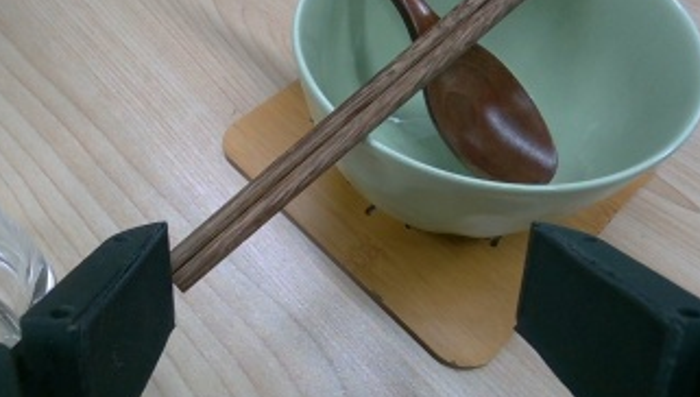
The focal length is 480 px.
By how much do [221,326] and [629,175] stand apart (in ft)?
0.434

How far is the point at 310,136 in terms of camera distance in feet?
0.403

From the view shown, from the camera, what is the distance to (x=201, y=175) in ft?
0.650

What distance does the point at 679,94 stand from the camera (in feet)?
0.485

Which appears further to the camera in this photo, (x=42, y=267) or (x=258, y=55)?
(x=258, y=55)

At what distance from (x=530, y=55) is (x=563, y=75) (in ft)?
0.052

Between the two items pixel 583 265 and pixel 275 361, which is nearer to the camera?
pixel 583 265

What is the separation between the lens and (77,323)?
58 mm

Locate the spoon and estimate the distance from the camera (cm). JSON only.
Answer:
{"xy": [487, 121], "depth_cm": 17.7}

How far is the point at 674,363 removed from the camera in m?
0.065

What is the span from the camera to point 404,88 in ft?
0.430

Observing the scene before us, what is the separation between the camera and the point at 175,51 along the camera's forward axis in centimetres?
23.6

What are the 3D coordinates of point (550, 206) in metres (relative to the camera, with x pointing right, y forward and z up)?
(0.053, 0.132, -0.002)

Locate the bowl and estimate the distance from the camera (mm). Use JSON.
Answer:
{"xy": [533, 206], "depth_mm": 131}

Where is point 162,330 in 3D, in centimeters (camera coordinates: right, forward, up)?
(-3.4, 8.2, -2.4)

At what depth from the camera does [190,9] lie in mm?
253

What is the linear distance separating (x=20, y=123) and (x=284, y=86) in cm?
12.5

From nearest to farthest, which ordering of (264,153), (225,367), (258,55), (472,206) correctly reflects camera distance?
(472,206) → (225,367) → (264,153) → (258,55)
